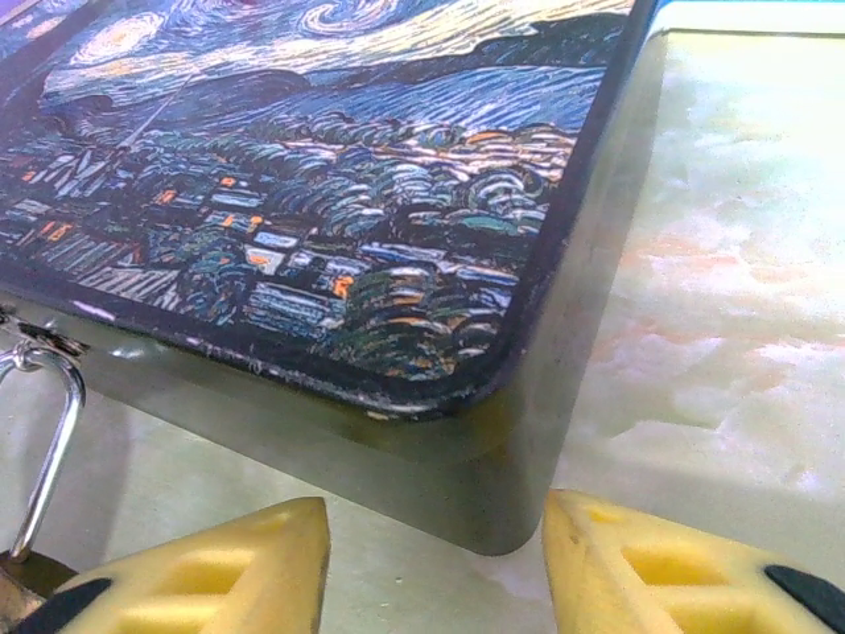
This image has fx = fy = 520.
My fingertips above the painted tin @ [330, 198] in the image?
nope

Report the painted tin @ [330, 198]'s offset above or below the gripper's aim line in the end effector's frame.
up by 5.4 cm

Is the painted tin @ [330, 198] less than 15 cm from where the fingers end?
yep

